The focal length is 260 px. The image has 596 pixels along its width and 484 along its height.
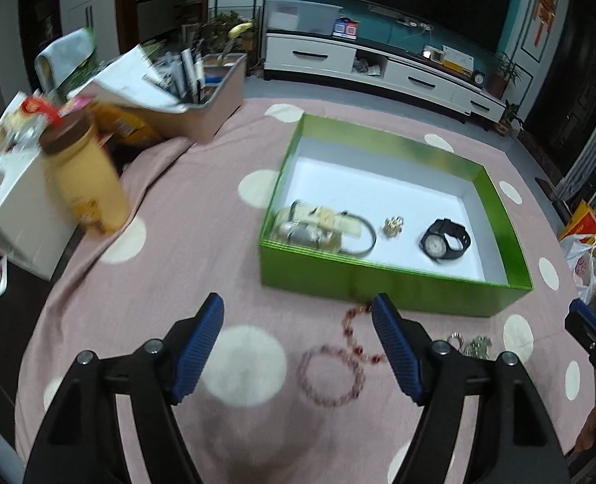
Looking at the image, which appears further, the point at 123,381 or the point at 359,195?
the point at 359,195

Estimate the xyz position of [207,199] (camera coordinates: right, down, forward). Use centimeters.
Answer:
(-10.8, -5.0, 28.9)

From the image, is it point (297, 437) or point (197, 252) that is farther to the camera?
point (197, 252)

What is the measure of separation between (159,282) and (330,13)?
1.774 m

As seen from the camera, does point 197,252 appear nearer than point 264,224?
No

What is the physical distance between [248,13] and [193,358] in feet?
6.958

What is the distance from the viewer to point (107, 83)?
260 millimetres

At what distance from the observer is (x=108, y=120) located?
23.6cm

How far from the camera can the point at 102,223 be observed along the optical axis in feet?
0.729

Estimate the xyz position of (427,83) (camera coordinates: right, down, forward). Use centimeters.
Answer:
(95.6, -115.2, 144.2)

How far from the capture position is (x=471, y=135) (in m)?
1.568

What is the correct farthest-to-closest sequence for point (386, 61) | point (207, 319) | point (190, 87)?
1. point (386, 61)
2. point (190, 87)
3. point (207, 319)

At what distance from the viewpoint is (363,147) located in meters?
0.317

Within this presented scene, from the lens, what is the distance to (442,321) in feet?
0.761

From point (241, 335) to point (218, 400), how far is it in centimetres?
6.2

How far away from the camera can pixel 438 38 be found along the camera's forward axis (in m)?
1.326

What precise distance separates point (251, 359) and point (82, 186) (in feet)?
0.754

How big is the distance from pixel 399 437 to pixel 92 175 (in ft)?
1.233

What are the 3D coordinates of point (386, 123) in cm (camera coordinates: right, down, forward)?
(17.7, -23.5, 45.3)

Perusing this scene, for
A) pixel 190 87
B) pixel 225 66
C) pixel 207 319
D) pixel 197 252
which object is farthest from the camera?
pixel 225 66

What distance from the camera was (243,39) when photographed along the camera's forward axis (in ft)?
4.495

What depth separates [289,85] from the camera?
154.4 centimetres

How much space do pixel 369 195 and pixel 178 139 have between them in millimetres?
281
